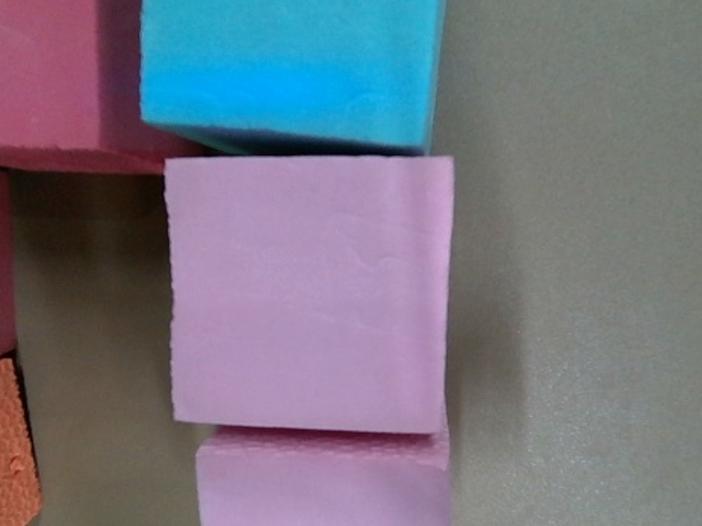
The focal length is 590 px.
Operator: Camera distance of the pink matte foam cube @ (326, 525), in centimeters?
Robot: 13.8 cm
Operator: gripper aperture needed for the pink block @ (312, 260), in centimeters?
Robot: 5.9 cm
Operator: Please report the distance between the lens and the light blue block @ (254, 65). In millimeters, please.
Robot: 119 mm
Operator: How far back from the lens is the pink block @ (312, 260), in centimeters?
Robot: 12.5 cm
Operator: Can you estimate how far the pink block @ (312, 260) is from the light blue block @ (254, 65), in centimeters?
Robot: 4.1 cm
